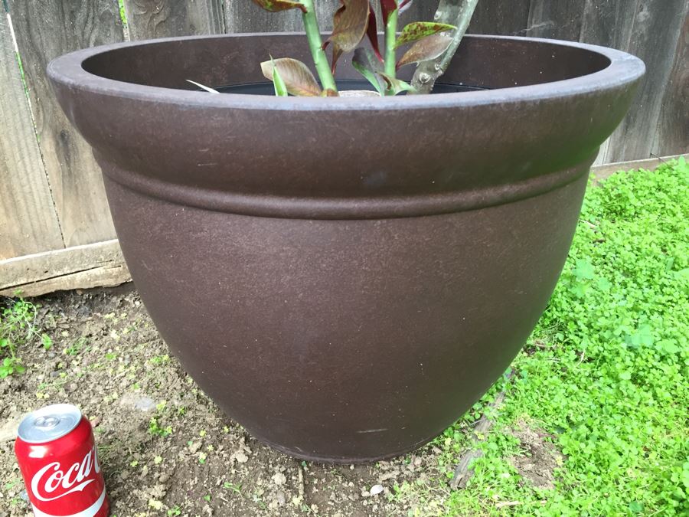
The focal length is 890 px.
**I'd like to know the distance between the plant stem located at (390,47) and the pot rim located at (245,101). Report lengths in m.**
0.282 meters.

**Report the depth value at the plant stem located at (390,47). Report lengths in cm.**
97.5 centimeters.

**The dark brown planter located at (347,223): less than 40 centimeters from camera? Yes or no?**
No.

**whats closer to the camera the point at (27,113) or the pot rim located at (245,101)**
The pot rim located at (245,101).

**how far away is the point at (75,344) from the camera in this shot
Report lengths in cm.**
139.9 centimeters.

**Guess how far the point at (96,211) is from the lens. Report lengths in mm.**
1445 millimeters.

